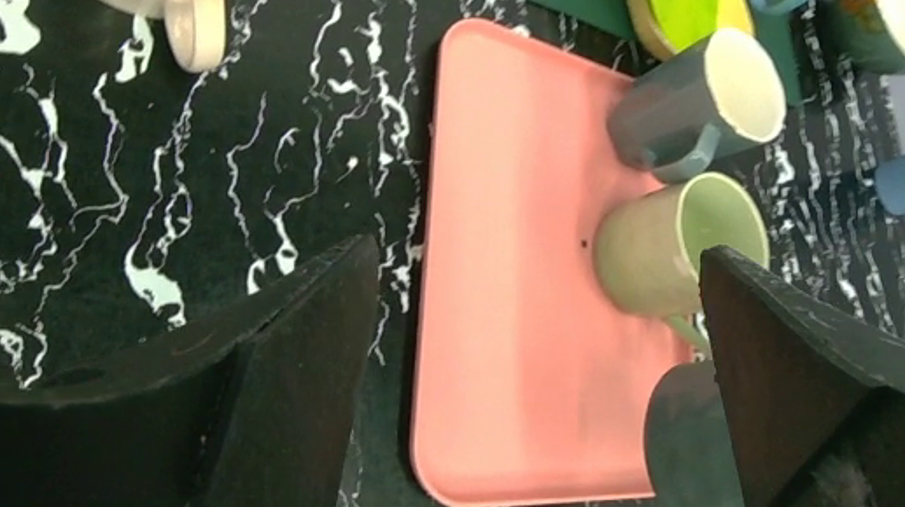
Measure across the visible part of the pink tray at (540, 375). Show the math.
Real size ≈ 30.9 cm
Opposite edges: (543, 502), (576, 57)
Apparent size = √((576 - 543)² + (502 - 57)²) = 446 px
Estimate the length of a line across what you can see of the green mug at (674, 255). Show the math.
Real size ≈ 11.2 cm
Opposite edges: (637, 313), (728, 176)
Apparent size = √((728 - 637)² + (313 - 176)²) = 164 px
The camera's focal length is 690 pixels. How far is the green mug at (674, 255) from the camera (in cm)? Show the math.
Depth = focal length × real size / apparent size = 690 × 11.2 / 164 = 47.1 cm
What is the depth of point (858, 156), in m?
0.77
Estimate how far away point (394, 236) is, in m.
0.40
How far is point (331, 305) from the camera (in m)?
0.12
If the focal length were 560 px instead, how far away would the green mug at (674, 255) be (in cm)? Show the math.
Depth = focal length × real size / apparent size = 560 × 11.2 / 164 = 38.2 cm
